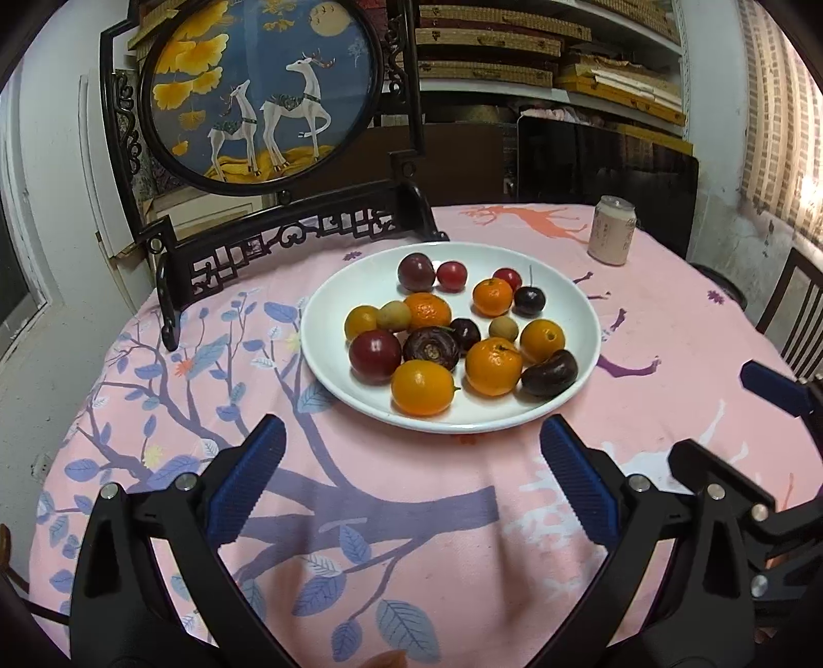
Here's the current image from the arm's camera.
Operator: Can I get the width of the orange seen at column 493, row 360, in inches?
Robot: around 1.5 in
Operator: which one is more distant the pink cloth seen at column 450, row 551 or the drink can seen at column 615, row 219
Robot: the drink can
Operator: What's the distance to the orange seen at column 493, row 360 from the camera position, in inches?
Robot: around 7.9 in
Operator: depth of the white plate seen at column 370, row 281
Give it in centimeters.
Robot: around 33.3 cm
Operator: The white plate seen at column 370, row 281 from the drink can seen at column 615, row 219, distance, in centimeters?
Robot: around 33.5 cm
